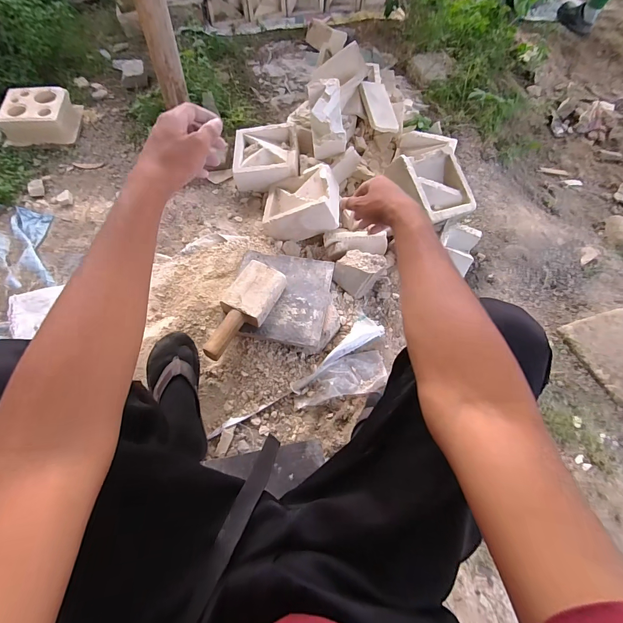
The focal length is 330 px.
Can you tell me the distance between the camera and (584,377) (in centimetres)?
79.5

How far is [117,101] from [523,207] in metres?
1.659

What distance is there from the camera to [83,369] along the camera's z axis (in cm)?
22.4

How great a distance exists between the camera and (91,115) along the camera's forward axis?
125.5 centimetres

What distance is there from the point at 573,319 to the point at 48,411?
105.0 centimetres

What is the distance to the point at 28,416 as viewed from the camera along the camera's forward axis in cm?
19.6

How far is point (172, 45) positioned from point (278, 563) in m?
1.301

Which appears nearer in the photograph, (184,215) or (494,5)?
(184,215)

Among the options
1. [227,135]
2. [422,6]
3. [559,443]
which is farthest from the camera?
[422,6]

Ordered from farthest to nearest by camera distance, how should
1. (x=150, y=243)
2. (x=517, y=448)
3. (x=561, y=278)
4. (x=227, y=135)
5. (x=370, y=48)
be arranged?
(x=370, y=48), (x=227, y=135), (x=561, y=278), (x=150, y=243), (x=517, y=448)

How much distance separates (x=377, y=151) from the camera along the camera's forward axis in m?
1.146

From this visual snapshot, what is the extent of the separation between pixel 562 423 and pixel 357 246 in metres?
0.609

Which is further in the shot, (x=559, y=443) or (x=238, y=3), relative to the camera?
(x=238, y=3)

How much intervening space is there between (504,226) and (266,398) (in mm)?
854

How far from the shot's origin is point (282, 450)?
608mm

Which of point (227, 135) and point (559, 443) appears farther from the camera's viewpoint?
point (227, 135)

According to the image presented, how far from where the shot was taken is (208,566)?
34.9 cm

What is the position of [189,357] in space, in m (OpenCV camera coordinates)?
(-0.262, 0.097, 0.690)

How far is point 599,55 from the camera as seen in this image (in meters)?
1.722

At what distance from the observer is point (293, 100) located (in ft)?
4.369

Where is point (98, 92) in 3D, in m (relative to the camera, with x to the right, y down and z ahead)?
(-0.942, -0.969, 1.339)

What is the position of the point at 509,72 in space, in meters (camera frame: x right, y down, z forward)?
(0.943, -1.152, 1.563)

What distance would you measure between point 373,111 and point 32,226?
114.7cm
